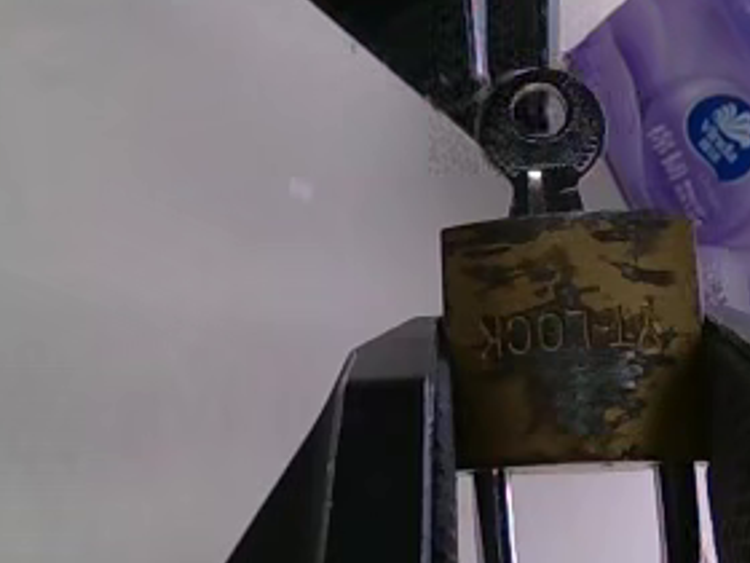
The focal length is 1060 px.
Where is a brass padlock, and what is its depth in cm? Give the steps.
Location: (574, 312)
Opposite edges: (568, 212), (578, 461)
Size in pixels = sqrt((578 - 568)^2 + (461 - 212)^2) = 249 px
Physical size: about 2.3 cm
Distance = focal length * physical size / size in pixels = 1060 * 2.3 / 249 = 9.8 cm
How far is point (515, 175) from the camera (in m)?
0.11
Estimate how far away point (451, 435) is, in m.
0.09
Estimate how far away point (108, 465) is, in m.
0.17
